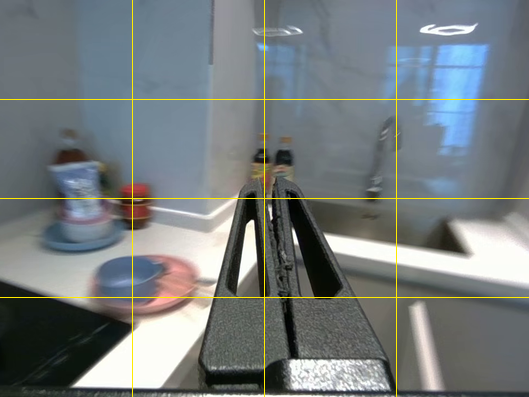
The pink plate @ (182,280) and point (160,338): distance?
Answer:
Roughly 6.0 inches.
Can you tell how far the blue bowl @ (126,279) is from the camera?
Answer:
Maybe 24.3 inches.
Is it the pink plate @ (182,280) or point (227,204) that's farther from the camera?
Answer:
Point (227,204) is further.
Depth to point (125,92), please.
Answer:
I'd estimate 34.6 inches.
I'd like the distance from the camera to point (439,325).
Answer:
It's about 36.4 inches away.
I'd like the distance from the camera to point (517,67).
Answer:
The camera is 47.5 inches from point (517,67).
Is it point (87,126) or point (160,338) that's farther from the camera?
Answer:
Point (87,126), it's more distant.
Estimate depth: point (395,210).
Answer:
I'd say 54.0 inches.
